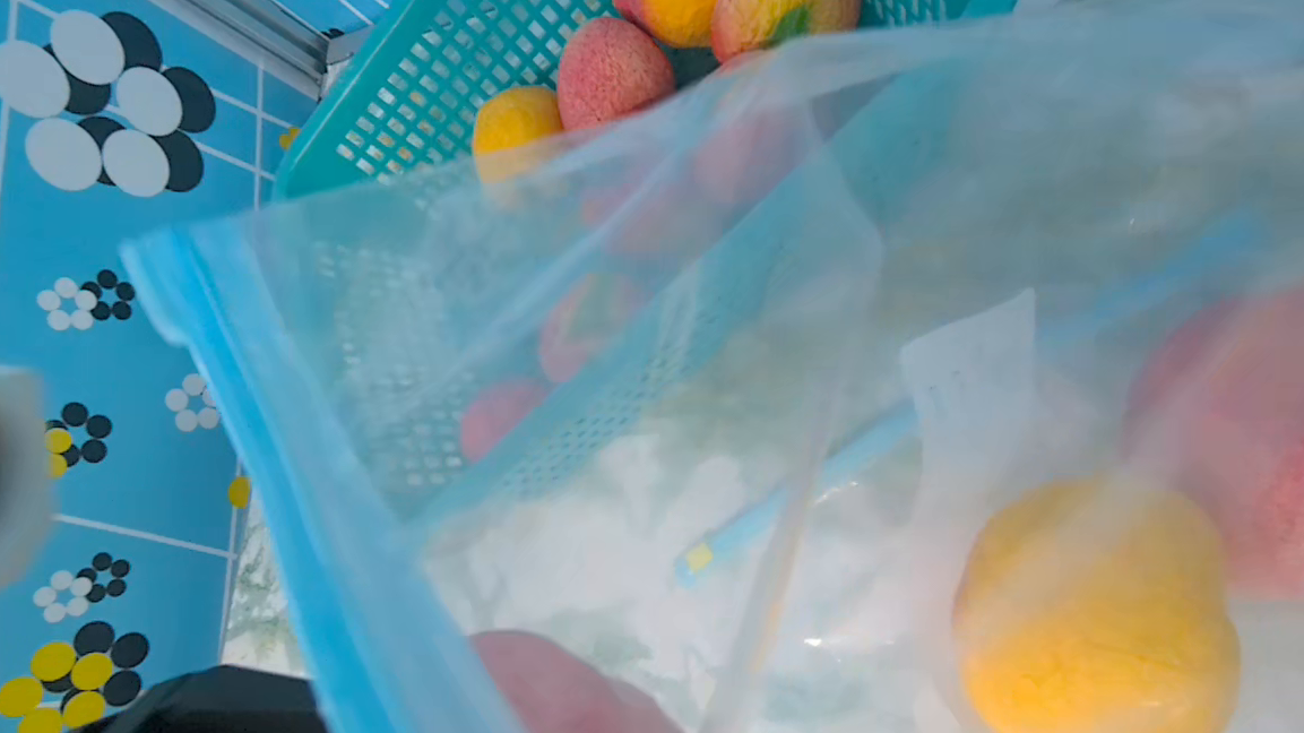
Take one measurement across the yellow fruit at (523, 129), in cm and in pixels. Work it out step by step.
Real span: about 5.2 cm
Edges: (472, 141), (560, 121)
Span in pixels = sqrt((560 - 472)^2 + (141 - 121)^2) = 90 px
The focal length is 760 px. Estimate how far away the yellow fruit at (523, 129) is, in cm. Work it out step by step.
Depth = focal length * real span / span in pixels = 760 * 5.2 / 90 = 43.9 cm
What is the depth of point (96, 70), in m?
0.564
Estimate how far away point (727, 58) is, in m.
0.362
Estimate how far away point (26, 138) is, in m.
0.537
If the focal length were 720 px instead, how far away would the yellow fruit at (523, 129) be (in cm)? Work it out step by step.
Depth = focal length * real span / span in pixels = 720 * 5.2 / 90 = 41.6 cm
